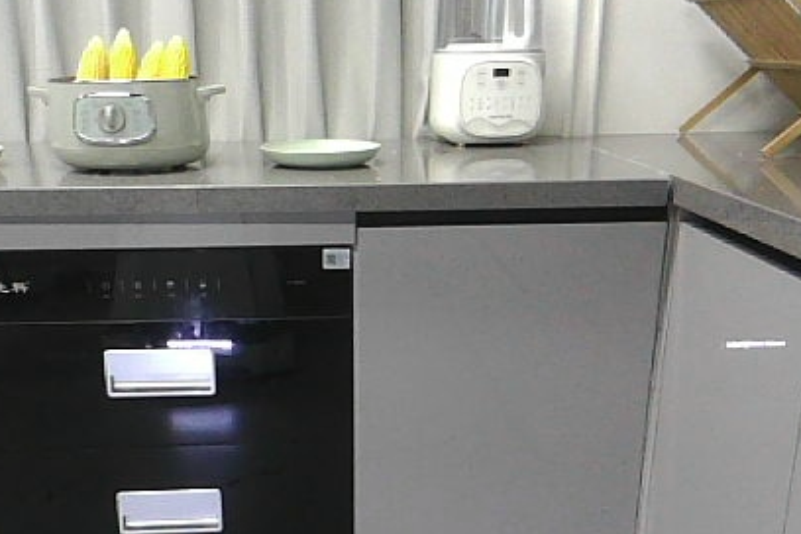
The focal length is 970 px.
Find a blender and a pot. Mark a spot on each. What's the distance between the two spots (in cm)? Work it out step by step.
Blender: pixel (487, 77), depth ≈ 176.1 cm
Pot: pixel (128, 122), depth ≈ 144.3 cm
Gap in the image plane ≈ 59.9 cm
Depth gap = 176.1 − 144.3 = 31.8 cm
Straight-line distance = √(gap in the image plane² + depth gap²) = √(59.9² + 31.8²) = 67.8 cm
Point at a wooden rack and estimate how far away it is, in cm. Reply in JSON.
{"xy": [792, 44], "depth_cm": 164.2}
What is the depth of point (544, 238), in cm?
143.2
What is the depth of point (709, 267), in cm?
130.5
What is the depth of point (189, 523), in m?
1.58
